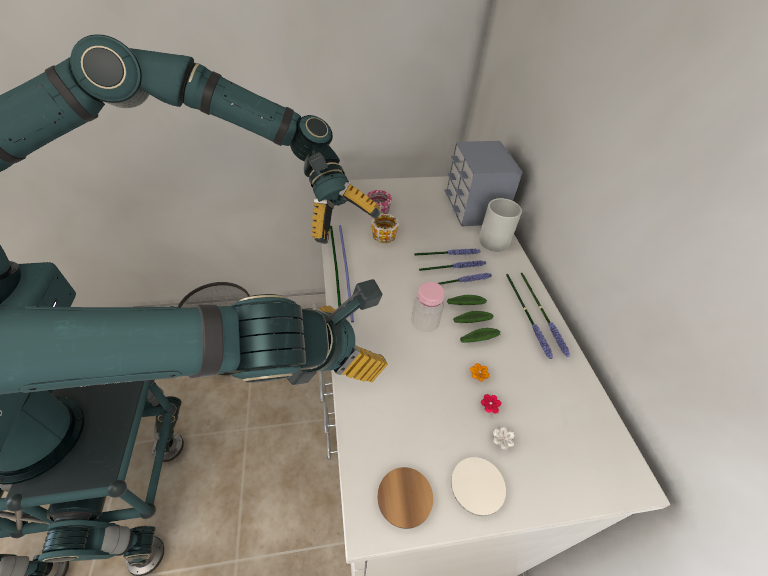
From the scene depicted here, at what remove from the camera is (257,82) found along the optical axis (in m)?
1.128

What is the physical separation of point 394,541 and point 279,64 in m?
1.148

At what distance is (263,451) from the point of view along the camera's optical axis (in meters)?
1.394

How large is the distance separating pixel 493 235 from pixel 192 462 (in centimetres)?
122.3

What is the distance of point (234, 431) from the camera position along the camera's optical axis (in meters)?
1.436

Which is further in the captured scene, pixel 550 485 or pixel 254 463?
pixel 254 463

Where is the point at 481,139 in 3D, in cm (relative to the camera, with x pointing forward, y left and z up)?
(120.4, -29.2, 44.5)

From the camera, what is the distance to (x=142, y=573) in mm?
1127

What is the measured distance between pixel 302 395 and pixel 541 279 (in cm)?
101.2

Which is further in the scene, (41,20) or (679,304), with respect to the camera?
(41,20)

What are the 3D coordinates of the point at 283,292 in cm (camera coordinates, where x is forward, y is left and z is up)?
(175.9, 44.0, -2.0)

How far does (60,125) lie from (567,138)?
902mm

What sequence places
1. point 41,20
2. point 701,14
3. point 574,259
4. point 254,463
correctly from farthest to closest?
point 254,463
point 41,20
point 574,259
point 701,14

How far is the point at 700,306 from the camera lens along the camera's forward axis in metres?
0.540

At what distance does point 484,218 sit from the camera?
939mm

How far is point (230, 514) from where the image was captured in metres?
1.257

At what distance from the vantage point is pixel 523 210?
3.244 feet

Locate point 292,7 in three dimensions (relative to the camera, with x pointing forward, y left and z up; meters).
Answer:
(1.014, 0.231, 0.707)

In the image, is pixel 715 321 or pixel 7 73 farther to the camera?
pixel 7 73

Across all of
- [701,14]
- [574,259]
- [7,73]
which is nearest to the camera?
[701,14]

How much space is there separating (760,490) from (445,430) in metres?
0.390

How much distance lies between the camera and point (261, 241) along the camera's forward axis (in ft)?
5.041

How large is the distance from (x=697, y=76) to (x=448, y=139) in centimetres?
87.7
